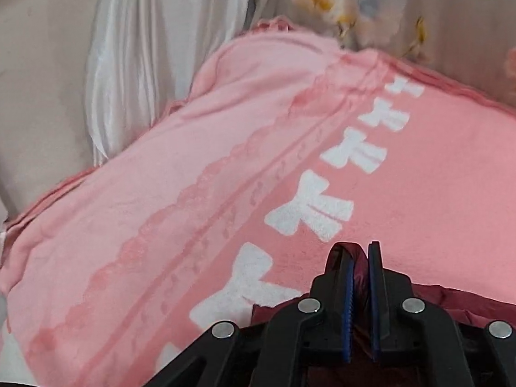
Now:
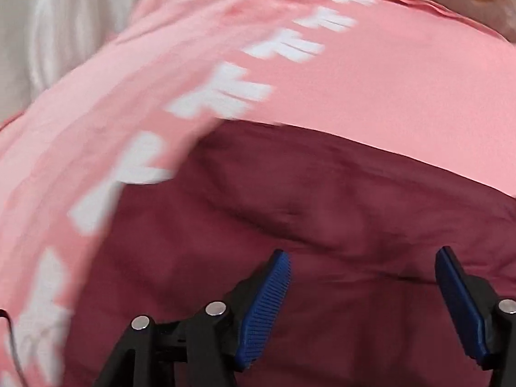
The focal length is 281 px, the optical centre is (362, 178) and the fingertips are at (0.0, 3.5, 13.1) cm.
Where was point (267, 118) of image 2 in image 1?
[354, 238]
